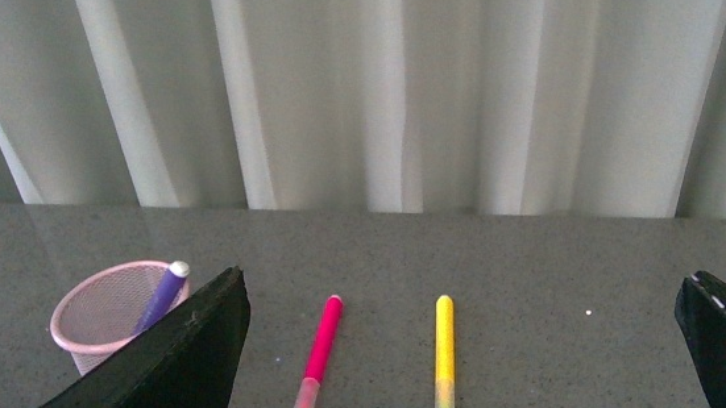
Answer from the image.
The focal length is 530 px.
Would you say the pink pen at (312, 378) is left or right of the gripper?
Left.
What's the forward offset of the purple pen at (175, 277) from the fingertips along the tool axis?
207 mm.
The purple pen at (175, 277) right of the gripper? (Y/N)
N.
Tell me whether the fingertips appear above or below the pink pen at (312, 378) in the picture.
Above.
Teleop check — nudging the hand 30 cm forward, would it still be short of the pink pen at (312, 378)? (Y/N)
N.
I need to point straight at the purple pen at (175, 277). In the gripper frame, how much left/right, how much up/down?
177 mm to the left; 184 mm down.
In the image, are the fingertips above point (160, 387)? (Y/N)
Y.
